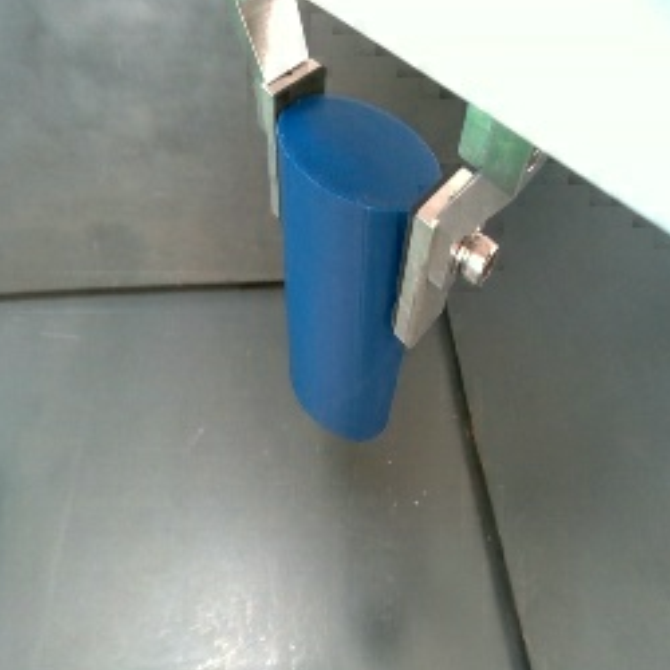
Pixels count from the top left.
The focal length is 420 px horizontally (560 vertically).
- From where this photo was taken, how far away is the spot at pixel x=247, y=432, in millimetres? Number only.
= 269
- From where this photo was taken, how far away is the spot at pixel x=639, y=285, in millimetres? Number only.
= 222
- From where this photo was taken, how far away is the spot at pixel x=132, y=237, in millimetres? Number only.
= 303
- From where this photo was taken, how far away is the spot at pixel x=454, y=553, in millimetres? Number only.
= 240
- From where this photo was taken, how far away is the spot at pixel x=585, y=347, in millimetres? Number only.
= 232
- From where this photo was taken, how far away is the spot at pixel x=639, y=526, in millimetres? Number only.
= 193
